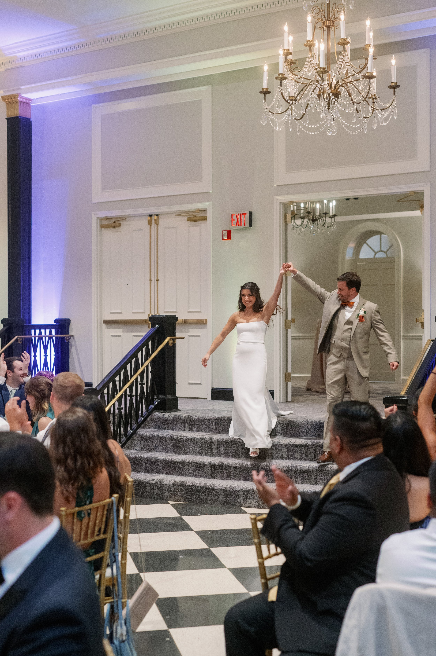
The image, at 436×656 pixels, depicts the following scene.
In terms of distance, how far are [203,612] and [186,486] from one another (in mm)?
2238

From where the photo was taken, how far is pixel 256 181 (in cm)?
733

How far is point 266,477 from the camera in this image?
5461mm

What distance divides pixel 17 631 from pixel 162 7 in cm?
744

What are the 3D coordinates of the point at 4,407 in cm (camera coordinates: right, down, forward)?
(-196, 73, 568)

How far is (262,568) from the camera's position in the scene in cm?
232

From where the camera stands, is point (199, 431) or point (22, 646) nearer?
point (22, 646)

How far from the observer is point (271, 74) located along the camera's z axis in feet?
23.4

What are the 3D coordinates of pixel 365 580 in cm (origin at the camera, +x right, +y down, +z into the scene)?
(44, 75, 184)

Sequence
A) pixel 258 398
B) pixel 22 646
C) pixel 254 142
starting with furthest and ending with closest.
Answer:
1. pixel 254 142
2. pixel 258 398
3. pixel 22 646

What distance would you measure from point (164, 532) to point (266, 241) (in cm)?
390

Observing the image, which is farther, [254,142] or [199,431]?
[254,142]

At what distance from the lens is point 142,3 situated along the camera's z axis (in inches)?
279

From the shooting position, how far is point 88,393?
5.64 meters

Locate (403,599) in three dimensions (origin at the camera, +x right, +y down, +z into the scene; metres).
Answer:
(0.41, 0.59, 1.36)

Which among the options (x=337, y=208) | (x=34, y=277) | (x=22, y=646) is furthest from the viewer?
(x=337, y=208)

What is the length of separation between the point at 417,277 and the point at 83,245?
5390 millimetres

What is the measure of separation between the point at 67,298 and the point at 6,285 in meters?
0.89

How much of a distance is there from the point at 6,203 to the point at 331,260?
17.9ft

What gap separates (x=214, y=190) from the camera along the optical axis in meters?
7.56

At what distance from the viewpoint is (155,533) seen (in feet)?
14.7

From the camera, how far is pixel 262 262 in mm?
7340

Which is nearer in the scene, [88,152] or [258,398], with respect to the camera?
[258,398]
